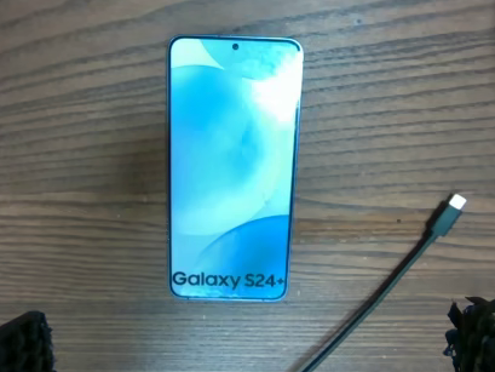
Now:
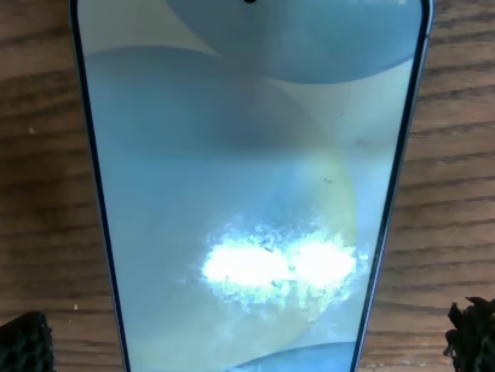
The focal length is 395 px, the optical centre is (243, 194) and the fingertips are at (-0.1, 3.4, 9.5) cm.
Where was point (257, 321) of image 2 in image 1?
[237, 203]
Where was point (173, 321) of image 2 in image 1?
[196, 203]
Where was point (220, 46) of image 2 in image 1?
[225, 66]
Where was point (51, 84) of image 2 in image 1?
[153, 81]
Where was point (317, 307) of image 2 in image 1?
[267, 193]
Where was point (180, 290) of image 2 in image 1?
[201, 184]
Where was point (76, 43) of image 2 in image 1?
[169, 63]
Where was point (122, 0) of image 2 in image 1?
[189, 48]
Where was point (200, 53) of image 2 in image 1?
[217, 68]
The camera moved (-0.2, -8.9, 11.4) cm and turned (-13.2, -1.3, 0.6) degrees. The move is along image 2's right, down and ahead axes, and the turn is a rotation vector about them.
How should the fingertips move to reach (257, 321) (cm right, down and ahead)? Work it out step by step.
Match in image 1: (237, 203)
Lens distortion: small
Without the rotation = (237, 203) rotated by (13.2, 1.3, -0.6) degrees = (246, 111)
Parallax in y = 111 - 321 = -210 px
Pixels from centre = 111 - 194 = -83 px
Depth = (focal length * move down - pixels from centre * move ahead) / parallax = (395 * (-8.9) - (-83) * 11.4) / (-210) = (-3515.5 - (-946.2)) / (-210) = -2569.3 / (-210) = 12.2 cm
Right of the camera = (x - centre x) * depth / focal length = (257 - 243) * 12.2 / 395 = 0.4 cm
Down from the camera = (y - centre y) * depth / focal length = (321 - 194) * 12.2 / 395 = 3.9 cm
From the fingertips = (right, down, depth) - fingertips = (0.4, 3.9, 12.2) - (-0.1, 3.4, 9.5) = (0.5, 0.5, 2.7) cm
Would closing now pinch that exact spot? no
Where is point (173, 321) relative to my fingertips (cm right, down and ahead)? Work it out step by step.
Match in image 1: (196, 203)
Lens distortion: small
Without the rotation = (196, 203) rotated by (13.2, 1.3, -0.6) degrees = (204, 111)
Parallax in y = 111 - 321 = -210 px
Pixels from centre = 111 - 194 = -83 px
Depth = (focal length * move down - pixels from centre * move ahead) / parallax = (395 * (-8.9) - (-83) * 11.4) / (-210) = (-3515.5 - (-946.2)) / (-210) = -2569.3 / (-210) = 12.2 cm
Right of the camera = (x - centre x) * depth / focal length = (173 - 243) * 12.2 / 395 = -2.2 cm
Down from the camera = (y - centre y) * depth / focal length = (321 - 194) * 12.2 / 395 = 3.9 cm
From the fingertips = (right, down, depth) - fingertips = (-2.2, 3.9, 12.2) - (-0.1, 3.4, 9.5) = (-2.1, 0.5, 2.7) cm
Would closing now pinch that exact spot? no
